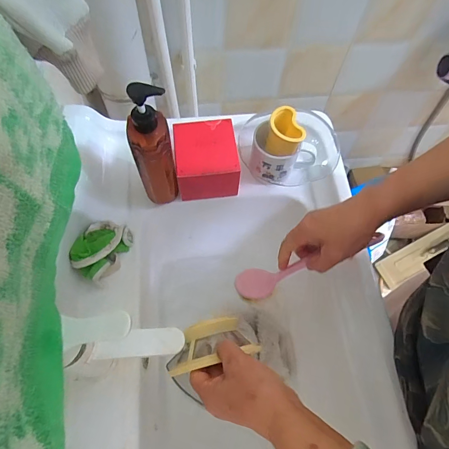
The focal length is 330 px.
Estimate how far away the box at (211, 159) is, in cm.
55.2
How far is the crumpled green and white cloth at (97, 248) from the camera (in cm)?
50.4
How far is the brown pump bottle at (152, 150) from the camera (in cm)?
46.1
